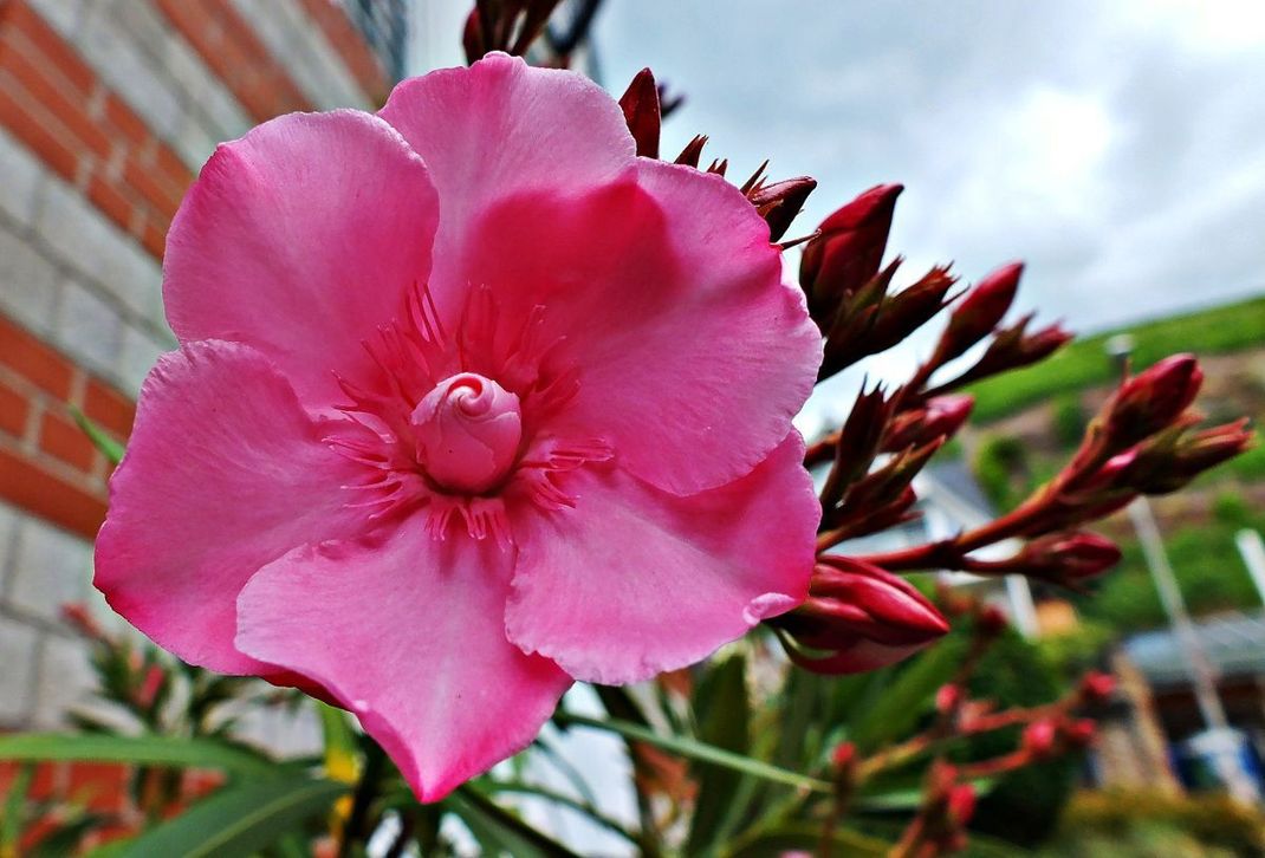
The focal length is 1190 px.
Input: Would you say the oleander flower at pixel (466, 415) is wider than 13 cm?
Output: no
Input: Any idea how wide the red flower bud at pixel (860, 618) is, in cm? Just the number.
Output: 0.9
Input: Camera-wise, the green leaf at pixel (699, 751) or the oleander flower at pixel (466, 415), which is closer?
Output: oleander flower
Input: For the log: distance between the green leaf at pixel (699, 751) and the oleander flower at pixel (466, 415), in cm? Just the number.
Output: 5.8
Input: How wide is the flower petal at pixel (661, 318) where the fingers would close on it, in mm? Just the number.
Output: 25
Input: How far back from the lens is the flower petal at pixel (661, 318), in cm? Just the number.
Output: 8.8
